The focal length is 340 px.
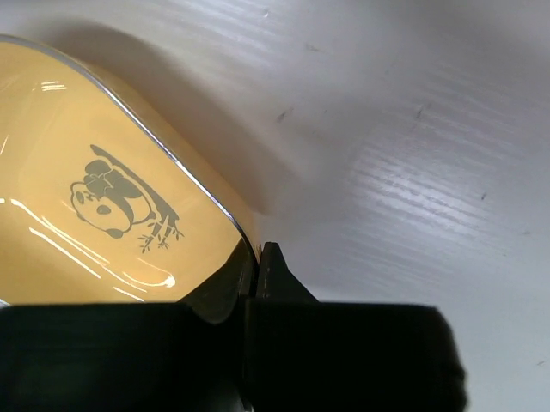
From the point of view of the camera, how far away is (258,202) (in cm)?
15.4

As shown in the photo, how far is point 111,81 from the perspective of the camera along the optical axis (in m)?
0.123

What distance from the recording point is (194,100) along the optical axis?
129 millimetres

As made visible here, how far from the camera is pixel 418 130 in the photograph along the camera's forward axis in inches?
4.96

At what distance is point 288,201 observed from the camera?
15.3 cm

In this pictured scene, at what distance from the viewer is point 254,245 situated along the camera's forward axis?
0.447ft

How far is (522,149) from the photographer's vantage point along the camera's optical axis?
12.5cm

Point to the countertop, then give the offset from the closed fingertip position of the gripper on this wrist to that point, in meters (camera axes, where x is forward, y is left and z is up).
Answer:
[412,146], offset (-0.020, -0.059, 0.041)

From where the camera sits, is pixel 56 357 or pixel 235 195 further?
pixel 235 195

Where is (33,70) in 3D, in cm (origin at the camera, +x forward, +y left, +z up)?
(12.5, 9.0, 5.2)

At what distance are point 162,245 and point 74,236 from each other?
0.150ft

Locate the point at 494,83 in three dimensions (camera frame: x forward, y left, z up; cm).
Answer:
(11.3, -7.4, 4.2)

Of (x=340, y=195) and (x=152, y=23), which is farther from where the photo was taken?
(x=340, y=195)

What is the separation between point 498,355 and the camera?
20.2 cm

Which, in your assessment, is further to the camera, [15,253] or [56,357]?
[15,253]

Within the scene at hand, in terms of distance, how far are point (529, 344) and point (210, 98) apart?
0.219m

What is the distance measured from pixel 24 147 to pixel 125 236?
5.7 centimetres

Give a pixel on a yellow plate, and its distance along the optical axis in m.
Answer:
(94, 215), 0.160 m
